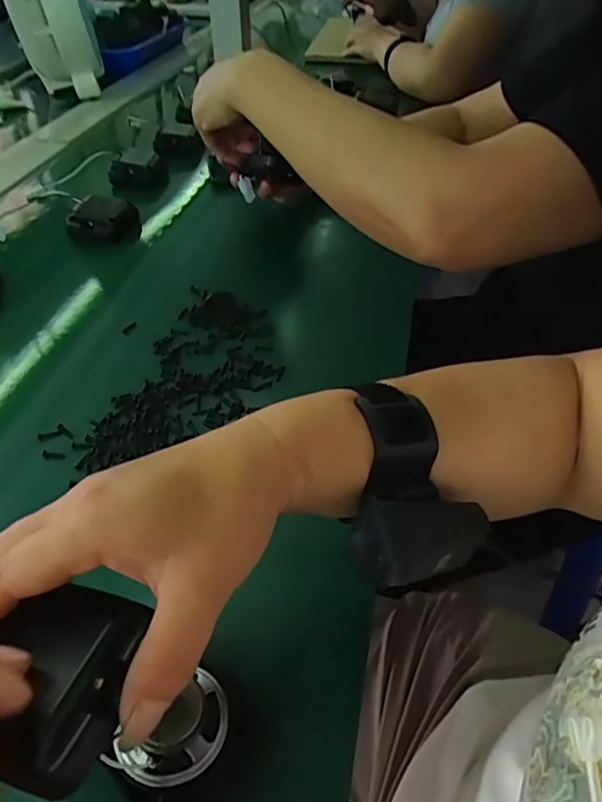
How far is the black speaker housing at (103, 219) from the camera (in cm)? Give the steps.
Opposite edges: (66, 220), (140, 220)
Actual size ≈ 9.0 cm
Size in pixels = 140 − 66 = 74 px
Focal length ≈ 550 px
Distance from the camera = focal length × actual size / size in pixels = 550 × 9.0 / 74 = 66.9 cm
